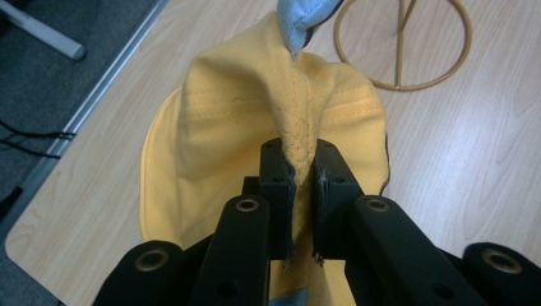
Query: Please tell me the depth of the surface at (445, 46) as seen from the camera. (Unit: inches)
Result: Looks like 13.1 inches.
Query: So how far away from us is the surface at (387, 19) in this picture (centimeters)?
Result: About 35.2 centimeters.
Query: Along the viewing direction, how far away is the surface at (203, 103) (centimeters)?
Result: Around 14.4 centimeters.
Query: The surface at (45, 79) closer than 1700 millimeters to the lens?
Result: Yes
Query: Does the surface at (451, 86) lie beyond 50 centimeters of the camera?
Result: No
